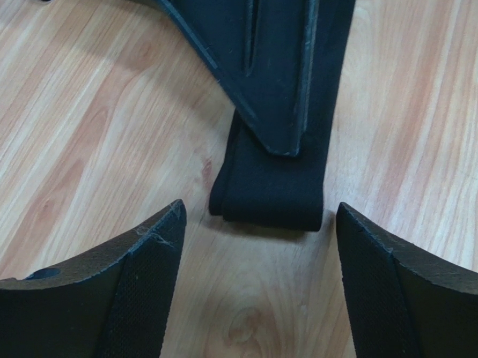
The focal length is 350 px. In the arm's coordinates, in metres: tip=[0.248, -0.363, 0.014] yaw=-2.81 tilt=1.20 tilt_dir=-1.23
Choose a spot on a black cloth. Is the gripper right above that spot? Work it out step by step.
Black cloth: at (267, 189)
Spot straight below the gripper: (260, 212)
Gap right in the picture ≈ 0.003 m
Gap up in the picture ≈ 0.006 m
Picture right, in the arm's axes = (cos(yaw), sin(yaw)) = (cos(-2.81), sin(-2.81)) = (-0.946, -0.326)
Picture up, in the arm's axes = (-sin(yaw), cos(yaw)) = (0.326, -0.946)
Move = gap right × picture right + gap up × picture up = 0.003 × (-0.946, -0.326) + 0.006 × (0.326, -0.946) = (-0.001, -0.007) m
Target = tip + move = (0.248, -0.363) + (-0.001, -0.007) = (0.247, -0.370) m
Length of the move = √((-0.001)² + (-0.007)²) = 0.007 m
Lined up (within 0.02 m)? 0.007 < 0.02, so yes
